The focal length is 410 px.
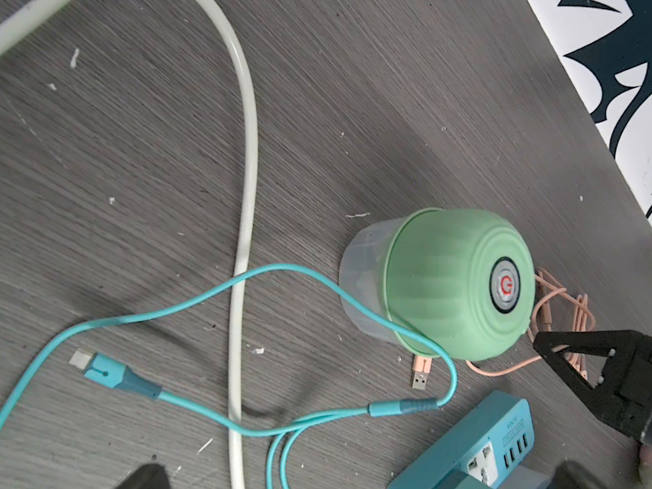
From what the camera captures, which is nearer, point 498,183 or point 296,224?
point 296,224

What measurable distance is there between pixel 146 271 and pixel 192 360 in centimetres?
5.3

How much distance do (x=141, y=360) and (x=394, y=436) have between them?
19.5cm

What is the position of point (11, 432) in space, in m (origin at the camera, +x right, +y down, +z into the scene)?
(-0.140, 0.079, 0.188)

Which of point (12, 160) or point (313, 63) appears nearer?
point (12, 160)

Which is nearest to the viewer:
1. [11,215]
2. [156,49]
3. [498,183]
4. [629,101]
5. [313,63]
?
[11,215]

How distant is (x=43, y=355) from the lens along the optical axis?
19.3 cm

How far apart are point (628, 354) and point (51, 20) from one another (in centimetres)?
38.6

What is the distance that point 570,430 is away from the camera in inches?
17.91

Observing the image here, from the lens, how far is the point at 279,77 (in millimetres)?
270

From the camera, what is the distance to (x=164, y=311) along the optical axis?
200 mm

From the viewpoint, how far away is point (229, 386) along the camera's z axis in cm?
23.2

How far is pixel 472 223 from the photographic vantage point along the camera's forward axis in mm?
213

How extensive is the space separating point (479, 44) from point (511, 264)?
267 millimetres

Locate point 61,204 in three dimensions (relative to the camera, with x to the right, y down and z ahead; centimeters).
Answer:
(-12.5, -1.7, 20.3)

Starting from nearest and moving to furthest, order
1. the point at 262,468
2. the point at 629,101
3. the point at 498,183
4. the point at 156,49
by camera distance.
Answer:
the point at 156,49 → the point at 262,468 → the point at 498,183 → the point at 629,101

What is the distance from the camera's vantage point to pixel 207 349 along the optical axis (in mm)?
236

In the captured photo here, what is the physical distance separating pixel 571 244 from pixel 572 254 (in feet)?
0.039

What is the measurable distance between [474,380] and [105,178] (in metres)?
0.326

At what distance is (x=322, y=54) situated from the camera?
0.949ft

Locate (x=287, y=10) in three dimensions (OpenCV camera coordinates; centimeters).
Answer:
(-2.4, -14.4, 27.5)

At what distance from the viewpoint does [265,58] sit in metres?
0.265

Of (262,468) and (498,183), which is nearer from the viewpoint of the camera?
(262,468)
